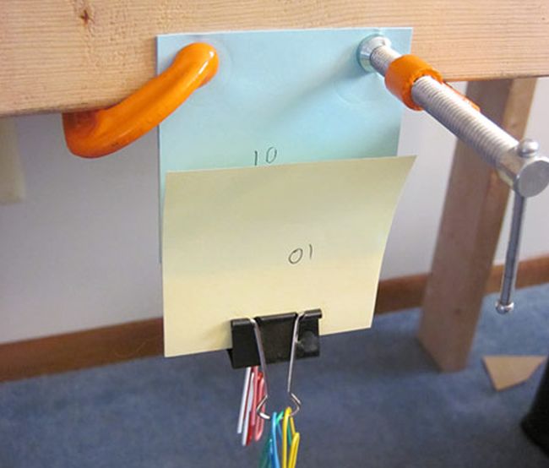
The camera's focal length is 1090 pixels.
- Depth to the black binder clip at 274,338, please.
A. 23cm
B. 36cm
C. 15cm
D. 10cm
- B
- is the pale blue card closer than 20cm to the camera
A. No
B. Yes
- A
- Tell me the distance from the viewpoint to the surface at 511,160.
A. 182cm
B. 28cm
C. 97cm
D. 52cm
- B
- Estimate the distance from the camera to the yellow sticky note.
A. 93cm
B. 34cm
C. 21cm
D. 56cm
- B
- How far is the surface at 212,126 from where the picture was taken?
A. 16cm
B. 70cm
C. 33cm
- C
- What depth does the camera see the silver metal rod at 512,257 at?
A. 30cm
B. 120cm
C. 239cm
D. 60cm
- A
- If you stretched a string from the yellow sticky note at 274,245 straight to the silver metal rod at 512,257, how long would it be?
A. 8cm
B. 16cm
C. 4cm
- A
